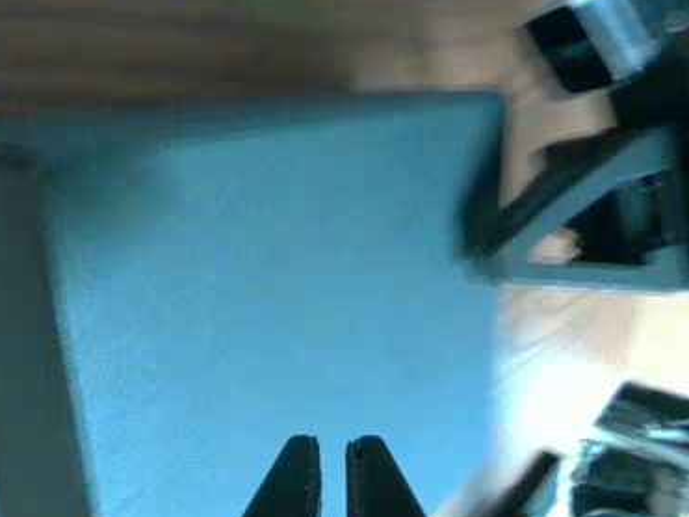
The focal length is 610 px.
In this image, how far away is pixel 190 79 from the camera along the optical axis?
230 mm

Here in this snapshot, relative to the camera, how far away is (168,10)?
217mm

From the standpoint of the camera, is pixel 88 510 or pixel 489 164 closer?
pixel 88 510

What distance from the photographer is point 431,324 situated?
240 millimetres

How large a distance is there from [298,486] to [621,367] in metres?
0.934

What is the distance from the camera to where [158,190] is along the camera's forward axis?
0.132m

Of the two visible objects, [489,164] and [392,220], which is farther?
[489,164]

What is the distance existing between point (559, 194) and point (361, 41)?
136mm

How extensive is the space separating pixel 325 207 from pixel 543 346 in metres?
0.490

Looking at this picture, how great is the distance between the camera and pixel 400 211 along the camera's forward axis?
20.9cm

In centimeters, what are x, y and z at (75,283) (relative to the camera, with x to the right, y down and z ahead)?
(-5.5, 0.5, 12.3)

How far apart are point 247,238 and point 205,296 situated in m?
0.018

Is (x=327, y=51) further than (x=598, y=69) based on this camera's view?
Yes

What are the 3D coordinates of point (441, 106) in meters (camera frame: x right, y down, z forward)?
(0.035, -0.055, 0.219)

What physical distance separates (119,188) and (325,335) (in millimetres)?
85

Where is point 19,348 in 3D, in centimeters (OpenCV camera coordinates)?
(-7.8, 2.2, 14.4)

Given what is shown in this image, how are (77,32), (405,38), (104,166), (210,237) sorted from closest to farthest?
(104,166), (210,237), (77,32), (405,38)

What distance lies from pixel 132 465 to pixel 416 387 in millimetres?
126

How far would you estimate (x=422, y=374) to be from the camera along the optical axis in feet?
0.786

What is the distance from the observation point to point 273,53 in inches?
10.24

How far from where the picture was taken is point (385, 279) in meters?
0.209

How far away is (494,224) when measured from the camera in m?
0.241

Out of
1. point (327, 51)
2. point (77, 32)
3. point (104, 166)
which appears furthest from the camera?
point (327, 51)
